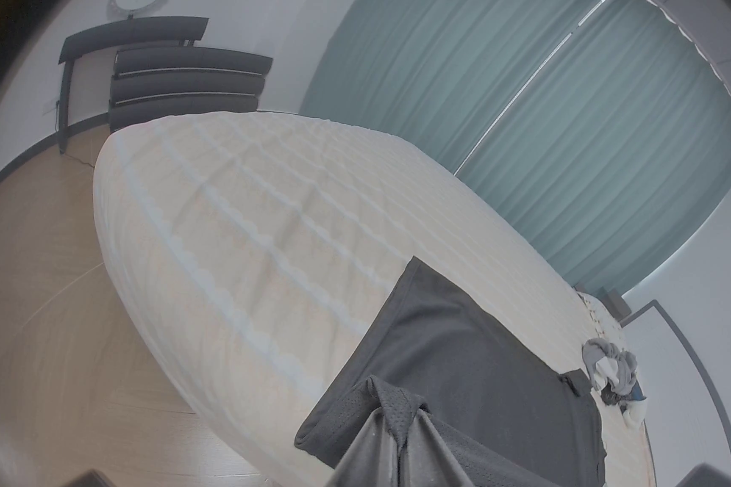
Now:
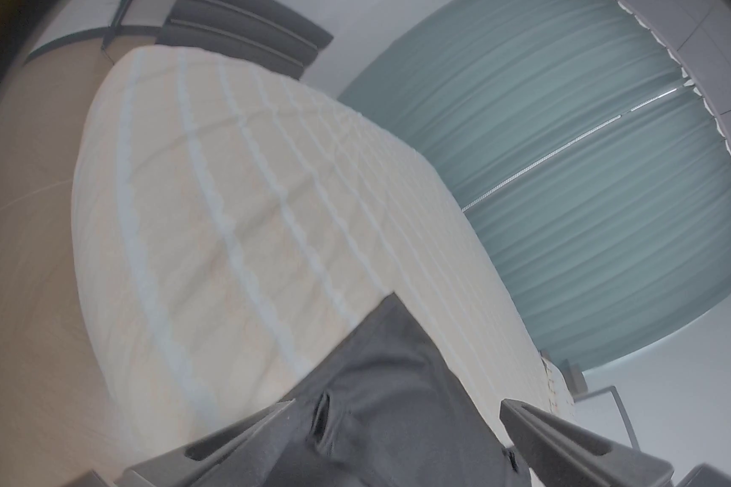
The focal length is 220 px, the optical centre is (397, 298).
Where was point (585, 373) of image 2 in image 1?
[624, 296]
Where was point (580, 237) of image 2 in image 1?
[575, 163]
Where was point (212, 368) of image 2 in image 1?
[293, 343]
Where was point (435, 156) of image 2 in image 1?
[410, 133]
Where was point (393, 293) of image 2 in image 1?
[414, 257]
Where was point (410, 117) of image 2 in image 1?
[373, 106]
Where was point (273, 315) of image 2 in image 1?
[326, 295]
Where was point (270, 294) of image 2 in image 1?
[318, 281]
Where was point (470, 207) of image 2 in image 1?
[460, 169]
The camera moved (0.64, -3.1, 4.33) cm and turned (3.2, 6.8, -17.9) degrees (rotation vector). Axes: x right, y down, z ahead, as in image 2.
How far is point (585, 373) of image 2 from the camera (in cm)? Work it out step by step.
Match in image 1: (624, 296)
Lens distortion: too large to triangulate
Estimated depth ≈ 149.4 cm
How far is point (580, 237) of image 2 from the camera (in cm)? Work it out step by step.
Match in image 1: (575, 163)
Lens distortion: too large to triangulate
Estimated depth ≈ 123.6 cm
